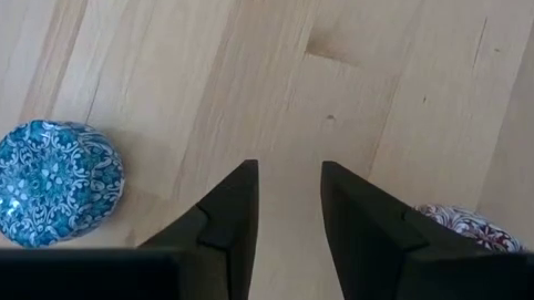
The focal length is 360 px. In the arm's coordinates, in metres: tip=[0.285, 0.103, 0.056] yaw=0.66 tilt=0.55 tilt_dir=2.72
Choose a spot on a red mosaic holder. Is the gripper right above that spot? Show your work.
Red mosaic holder: at (466, 223)
Where the gripper would land: (319, 171)
Error right in the picture ≈ 0.053 m
Error up in the picture ≈ -0.016 m
Picture right, in the arm's axes = (cos(yaw), sin(yaw)) = (cos(0.66), sin(0.66)) = (0.790, 0.613)
Picture up, in the arm's axes = (-sin(yaw), cos(yaw)) = (-0.613, 0.790)
Move = error right * picture right + error up * picture up = 0.053 * (0.790, 0.613) + (-0.016) * (-0.613, 0.790) = (0.052, 0.020) m
New position = tip + move = (0.285, 0.103) + (0.052, 0.020) = (0.337, 0.123) m
Distance to move = sqrt(0.052^2 + 0.020^2) = 0.056 m
Lined up (within 0.02 m)? 0.056 >= 0.02, so no
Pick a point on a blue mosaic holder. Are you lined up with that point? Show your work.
Blue mosaic holder: at (55, 184)
Where the gripper would land: (319, 171)
Error right in the picture ≈ -0.116 m
Error up in the picture ≈ -0.006 m
Picture right, in the arm's axes = (cos(yaw), sin(yaw)) = (cos(0.66), sin(0.66)) = (0.790, 0.613)
Picture up, in the arm's axes = (-sin(yaw), cos(yaw)) = (-0.613, 0.790)
Move = error right * picture right + error up * picture up = -0.116 * (0.790, 0.613) + (-0.006) * (-0.613, 0.790) = (-0.088, -0.076) m
New position = tip + move = (0.285, 0.103) + (-0.088, -0.076) = (0.197, 0.027) m
Distance to move = sqrt((-0.088)^2 + (-0.076)^2) = 0.116 m
Lined up (within 0.02 m)? 0.116 >= 0.02, so no
